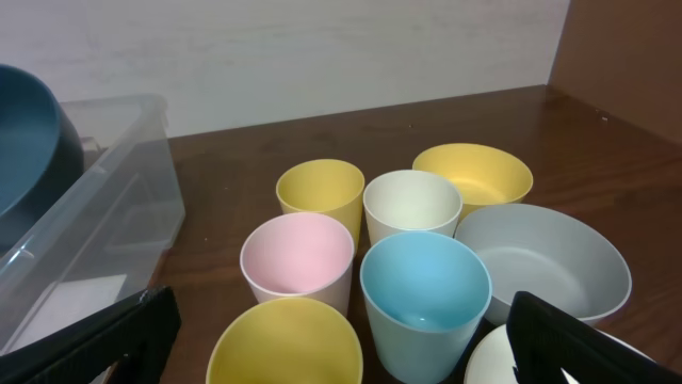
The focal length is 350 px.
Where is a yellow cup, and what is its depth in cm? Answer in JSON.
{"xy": [290, 342], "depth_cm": 21.1}
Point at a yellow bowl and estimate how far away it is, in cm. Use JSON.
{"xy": [321, 187], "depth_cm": 33.4}
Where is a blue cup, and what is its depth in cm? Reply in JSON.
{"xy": [424, 277], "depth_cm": 25.2}
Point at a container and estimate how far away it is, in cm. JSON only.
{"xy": [81, 260], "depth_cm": 23.0}
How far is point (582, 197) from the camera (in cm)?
39.0
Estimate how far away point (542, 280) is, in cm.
29.8
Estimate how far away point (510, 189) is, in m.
0.379
